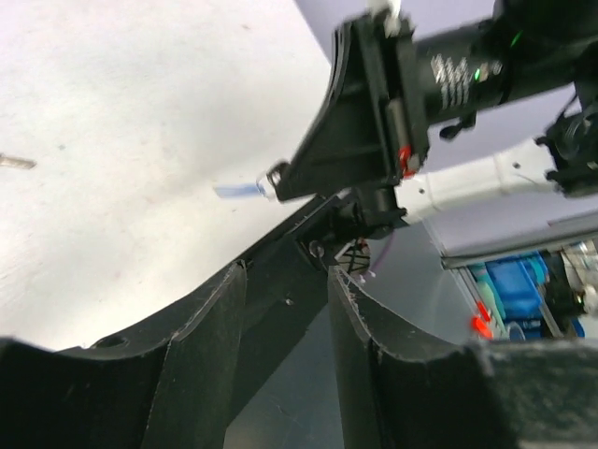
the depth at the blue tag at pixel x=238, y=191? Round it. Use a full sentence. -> The scene depth at the blue tag at pixel x=238, y=191 is 53 centimetres.
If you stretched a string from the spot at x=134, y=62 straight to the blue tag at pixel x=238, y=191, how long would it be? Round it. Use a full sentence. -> From the spot at x=134, y=62 to the blue tag at pixel x=238, y=191 it is 22 centimetres.
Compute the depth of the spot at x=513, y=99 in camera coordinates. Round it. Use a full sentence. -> From the viewpoint of this photo, the spot at x=513, y=99 is 23 centimetres away.
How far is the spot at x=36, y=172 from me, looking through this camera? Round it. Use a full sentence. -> The estimated depth of the spot at x=36, y=172 from the camera is 38 centimetres.
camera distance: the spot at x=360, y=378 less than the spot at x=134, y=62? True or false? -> True.
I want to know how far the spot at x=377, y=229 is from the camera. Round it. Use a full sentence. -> The scene depth at the spot at x=377, y=229 is 58 centimetres.
